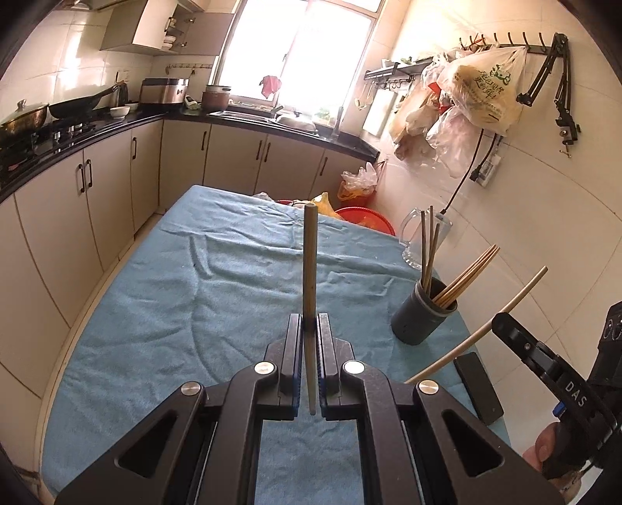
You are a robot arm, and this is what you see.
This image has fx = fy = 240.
Need depth of point (298, 296) from the camera. [cm]
Answer: 38.7 centimetres
Let me know the depth of point (245, 150). [cm]
Answer: 135.2 centimetres
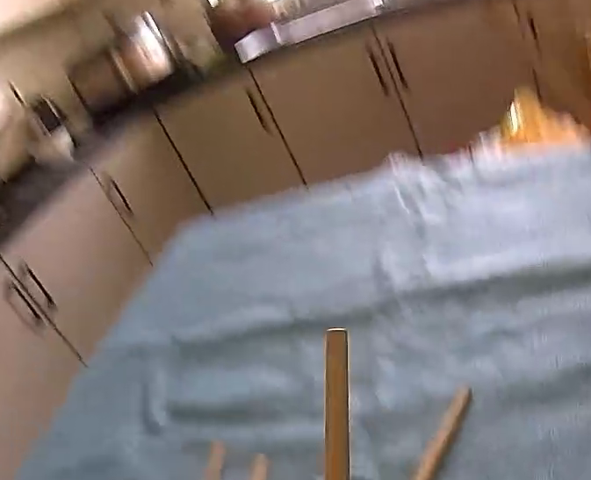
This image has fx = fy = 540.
Need depth of point (566, 9) from the camera. [cm]
Answer: 114.1 centimetres
Let me know the depth of point (207, 211). [cm]
Answer: 182.5 centimetres
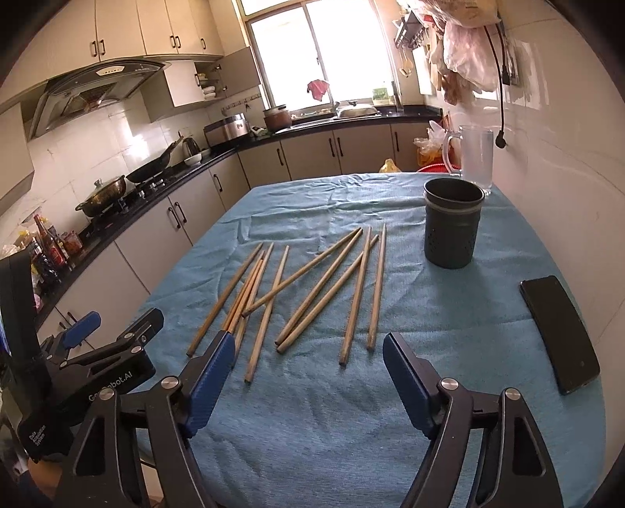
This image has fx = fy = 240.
Need depth of point (258, 264) from the camera. [cm]
Answer: 37.6 centimetres
Let me know the depth of point (196, 102). [cm]
Answer: 142.1 centimetres
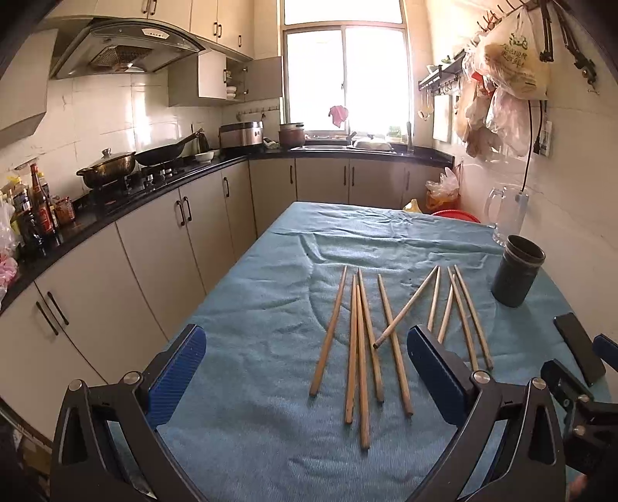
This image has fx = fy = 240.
Need depth of point (375, 85) from the camera. [cm]
Answer: 160.8 centimetres
Let me know the depth of point (444, 157). [cm]
Answer: 138.1 centimetres
